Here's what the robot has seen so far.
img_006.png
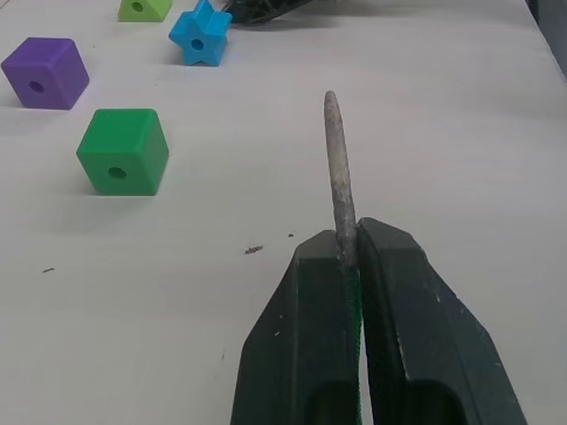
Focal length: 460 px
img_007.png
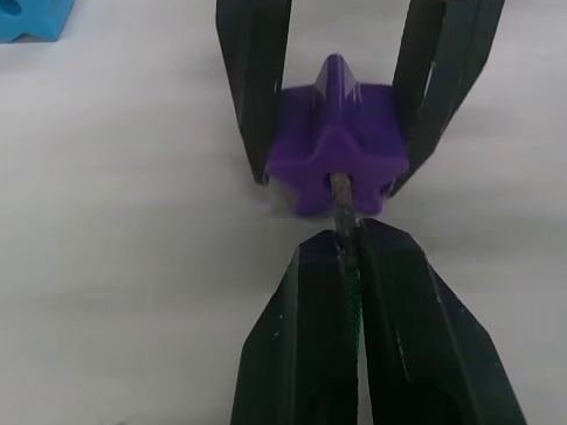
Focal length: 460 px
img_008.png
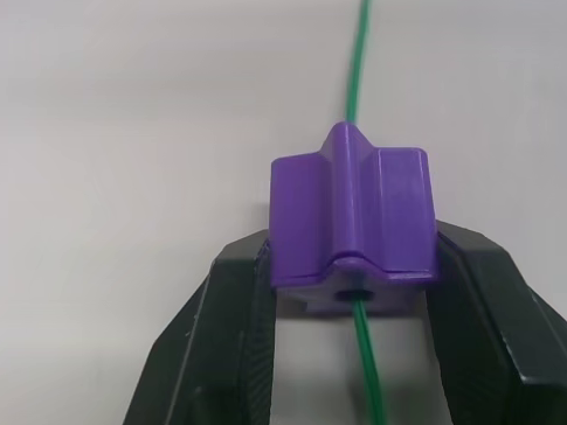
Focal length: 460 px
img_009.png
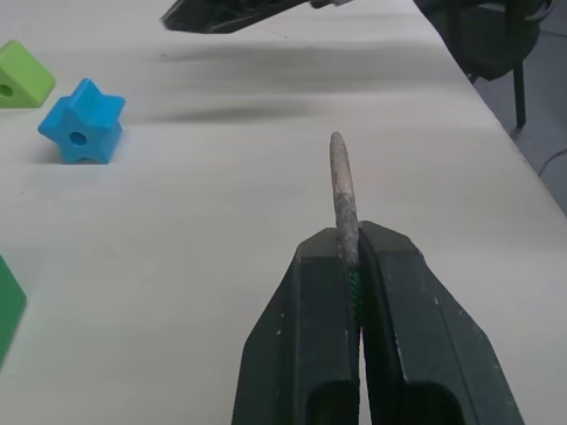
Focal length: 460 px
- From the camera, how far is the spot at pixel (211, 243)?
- 18.7 cm.
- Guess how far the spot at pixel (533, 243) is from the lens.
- 18.6 cm.
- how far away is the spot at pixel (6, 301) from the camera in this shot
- 15.4 cm.
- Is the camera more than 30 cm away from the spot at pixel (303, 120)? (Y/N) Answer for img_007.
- N.
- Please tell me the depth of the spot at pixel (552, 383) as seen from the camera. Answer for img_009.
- 14.2 cm.
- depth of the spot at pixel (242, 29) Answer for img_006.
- 31.3 cm.
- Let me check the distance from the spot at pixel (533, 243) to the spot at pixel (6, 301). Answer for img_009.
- 19.7 cm.
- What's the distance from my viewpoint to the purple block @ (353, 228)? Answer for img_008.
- 7.9 cm.
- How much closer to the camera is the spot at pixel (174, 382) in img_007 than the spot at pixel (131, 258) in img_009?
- 8.2 cm.
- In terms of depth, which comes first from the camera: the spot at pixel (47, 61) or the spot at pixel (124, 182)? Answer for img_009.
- The spot at pixel (124, 182).
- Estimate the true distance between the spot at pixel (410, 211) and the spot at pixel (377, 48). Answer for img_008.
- 6.7 cm.
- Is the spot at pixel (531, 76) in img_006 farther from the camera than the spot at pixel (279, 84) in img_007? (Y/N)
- Y.
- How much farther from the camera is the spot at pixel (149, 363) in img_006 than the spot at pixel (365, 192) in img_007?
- 5.6 cm.
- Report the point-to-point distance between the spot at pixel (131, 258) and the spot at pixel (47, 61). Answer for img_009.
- 19.8 cm.
